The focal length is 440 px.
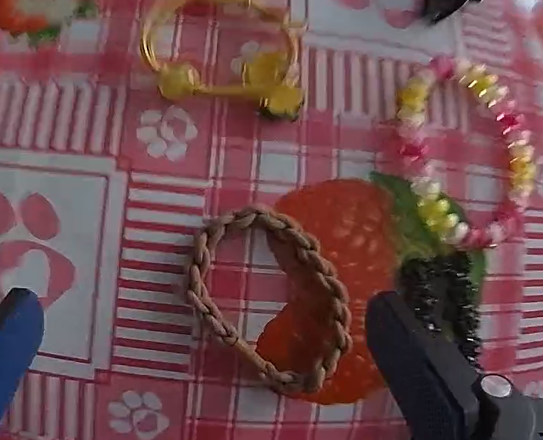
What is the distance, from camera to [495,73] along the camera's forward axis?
16.3cm

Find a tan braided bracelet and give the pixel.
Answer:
[267,292]

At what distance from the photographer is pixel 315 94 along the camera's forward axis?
148mm

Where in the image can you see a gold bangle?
(221, 50)

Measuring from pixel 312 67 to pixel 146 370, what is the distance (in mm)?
117

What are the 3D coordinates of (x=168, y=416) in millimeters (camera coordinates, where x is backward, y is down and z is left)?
(-130, 65, 31)

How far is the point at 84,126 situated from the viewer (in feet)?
0.439

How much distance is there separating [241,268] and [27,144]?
0.084 metres

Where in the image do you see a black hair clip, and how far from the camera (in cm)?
(444, 305), 14.4 cm

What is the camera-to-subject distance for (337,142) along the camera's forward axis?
148 millimetres

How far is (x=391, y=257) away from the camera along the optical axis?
14.6 centimetres

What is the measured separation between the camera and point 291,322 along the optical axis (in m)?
0.139

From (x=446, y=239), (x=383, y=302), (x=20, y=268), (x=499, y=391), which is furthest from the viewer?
(x=446, y=239)

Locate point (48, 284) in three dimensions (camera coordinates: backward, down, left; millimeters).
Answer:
(-127, 22, 71)

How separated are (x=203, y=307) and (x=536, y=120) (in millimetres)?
157

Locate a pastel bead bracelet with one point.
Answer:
[459, 156]

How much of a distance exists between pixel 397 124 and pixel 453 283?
0.060 meters

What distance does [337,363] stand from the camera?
0.133m

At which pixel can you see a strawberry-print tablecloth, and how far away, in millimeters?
(27, 142), 130 millimeters

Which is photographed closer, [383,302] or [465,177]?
[383,302]

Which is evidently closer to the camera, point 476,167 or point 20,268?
point 20,268

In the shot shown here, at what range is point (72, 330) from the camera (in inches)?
5.00
